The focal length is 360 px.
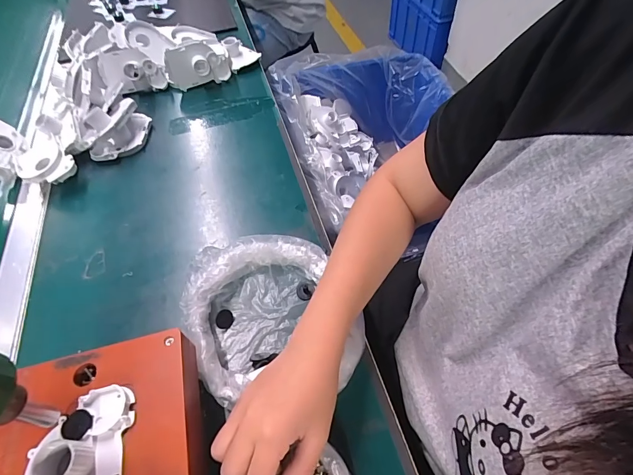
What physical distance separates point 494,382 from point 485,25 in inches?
58.47

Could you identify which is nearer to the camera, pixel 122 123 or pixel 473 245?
pixel 473 245

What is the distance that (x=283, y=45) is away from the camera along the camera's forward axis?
116.6 centimetres

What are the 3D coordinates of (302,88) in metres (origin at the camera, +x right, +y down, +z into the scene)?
(-0.035, -0.377, 0.906)

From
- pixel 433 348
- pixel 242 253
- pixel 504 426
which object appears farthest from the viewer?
pixel 242 253

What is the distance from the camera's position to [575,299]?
20.2 cm

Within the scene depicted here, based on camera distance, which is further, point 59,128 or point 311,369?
point 59,128

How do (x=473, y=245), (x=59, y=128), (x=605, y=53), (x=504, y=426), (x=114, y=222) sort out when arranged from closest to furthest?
(x=605, y=53) < (x=504, y=426) < (x=473, y=245) < (x=114, y=222) < (x=59, y=128)

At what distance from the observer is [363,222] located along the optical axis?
371 millimetres

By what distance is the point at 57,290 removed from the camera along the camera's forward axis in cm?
40.5

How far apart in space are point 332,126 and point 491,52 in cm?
95.0

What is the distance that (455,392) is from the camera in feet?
0.927

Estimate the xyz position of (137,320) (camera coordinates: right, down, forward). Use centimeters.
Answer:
(-19.4, 9.0, 38.6)

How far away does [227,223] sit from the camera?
1.505 feet

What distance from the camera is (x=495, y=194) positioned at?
0.261 m

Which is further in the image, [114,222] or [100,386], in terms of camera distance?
[114,222]

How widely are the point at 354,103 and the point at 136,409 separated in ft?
2.958

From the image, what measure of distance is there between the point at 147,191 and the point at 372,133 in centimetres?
71.5

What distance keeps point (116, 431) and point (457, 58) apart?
170.8 cm

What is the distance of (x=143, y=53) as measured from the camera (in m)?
0.596

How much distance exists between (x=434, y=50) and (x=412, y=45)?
0.128 metres

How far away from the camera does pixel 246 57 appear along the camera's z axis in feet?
2.204

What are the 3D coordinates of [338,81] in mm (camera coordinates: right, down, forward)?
(58, -410, 935)
